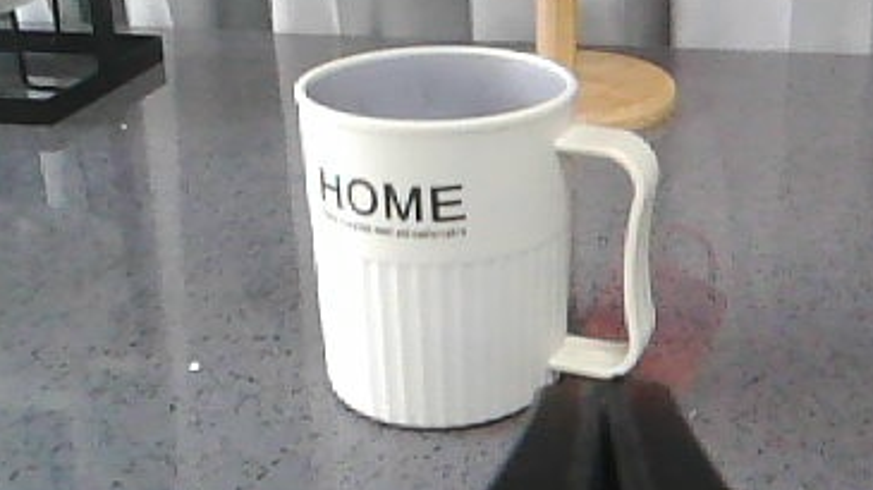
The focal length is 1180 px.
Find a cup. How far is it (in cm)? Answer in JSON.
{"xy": [438, 147], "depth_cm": 31.2}
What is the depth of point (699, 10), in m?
0.748
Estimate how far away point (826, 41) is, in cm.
74.2
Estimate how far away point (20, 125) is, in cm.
60.9
